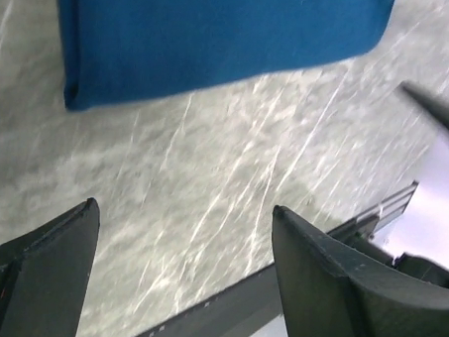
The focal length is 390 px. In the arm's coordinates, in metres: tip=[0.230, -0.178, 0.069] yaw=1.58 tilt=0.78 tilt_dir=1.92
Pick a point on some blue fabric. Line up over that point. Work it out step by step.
Blue fabric: at (173, 9)
Where the gripper would land: (100, 145)
Offset right in the image: about 0.039 m
Offset up in the image: about 0.059 m
Image right, in the arm's axes = (cos(yaw), sin(yaw)) = (cos(1.58), sin(1.58)) = (-0.009, 1.000)
Image up, in the arm's axes = (-sin(yaw), cos(yaw)) = (-1.000, -0.009)
Move = offset right * image right + offset up * image up = 0.039 * (-0.009, 1.000) + 0.059 * (-1.000, -0.009) = (-0.059, 0.038) m
New position = tip + move = (0.230, -0.178) + (-0.059, 0.038) = (0.171, -0.140) m
Distance to move = sqrt((-0.059)^2 + 0.038^2) = 0.070 m
Lined up before moving (within 0.02 m)? 0.070 >= 0.02, so no
